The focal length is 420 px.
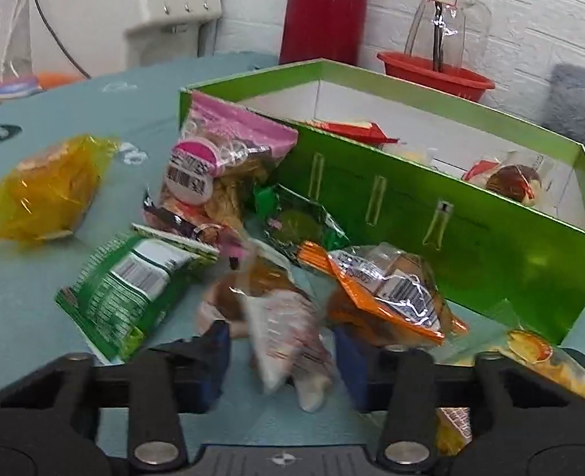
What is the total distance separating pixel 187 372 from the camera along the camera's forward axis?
9.0 cm

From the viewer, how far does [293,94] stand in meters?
0.392

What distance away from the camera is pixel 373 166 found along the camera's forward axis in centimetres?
21.4

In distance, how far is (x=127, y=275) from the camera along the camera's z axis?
176 millimetres

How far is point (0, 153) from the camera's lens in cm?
31.3

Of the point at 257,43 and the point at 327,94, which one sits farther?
the point at 257,43

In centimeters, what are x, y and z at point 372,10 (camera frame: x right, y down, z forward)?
(14.5, -40.3, 67.5)

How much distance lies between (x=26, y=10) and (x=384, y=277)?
110.8 cm

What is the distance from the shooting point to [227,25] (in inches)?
32.54

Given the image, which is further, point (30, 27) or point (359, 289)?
point (30, 27)

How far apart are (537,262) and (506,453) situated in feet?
0.537

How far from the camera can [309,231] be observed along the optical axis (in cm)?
22.1

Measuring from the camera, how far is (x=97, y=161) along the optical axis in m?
0.263

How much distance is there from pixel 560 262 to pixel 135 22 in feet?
2.410

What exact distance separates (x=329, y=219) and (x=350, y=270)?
0.159 ft

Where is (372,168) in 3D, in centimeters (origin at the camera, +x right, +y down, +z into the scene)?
(4.1, -3.5, 21.5)

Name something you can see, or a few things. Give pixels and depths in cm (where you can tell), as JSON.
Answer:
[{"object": "pink bag", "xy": [215, 162], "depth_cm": 22.2}, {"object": "orange packet", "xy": [393, 293], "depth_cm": 16.4}, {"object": "green box", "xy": [456, 218], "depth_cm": 20.2}, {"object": "green packet", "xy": [129, 287], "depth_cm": 17.2}, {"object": "clear-wrapped brown sweet", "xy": [285, 333]}]

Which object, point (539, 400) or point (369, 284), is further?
point (369, 284)
